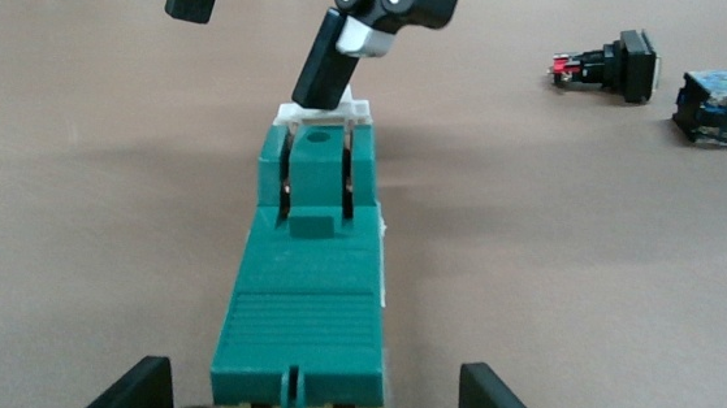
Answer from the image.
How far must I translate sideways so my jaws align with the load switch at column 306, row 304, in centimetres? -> left 0.1 cm
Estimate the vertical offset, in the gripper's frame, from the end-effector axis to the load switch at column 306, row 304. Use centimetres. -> up 3.4 cm
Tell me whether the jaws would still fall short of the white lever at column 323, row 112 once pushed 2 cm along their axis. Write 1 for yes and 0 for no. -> 1
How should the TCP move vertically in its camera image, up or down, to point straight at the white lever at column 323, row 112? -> up
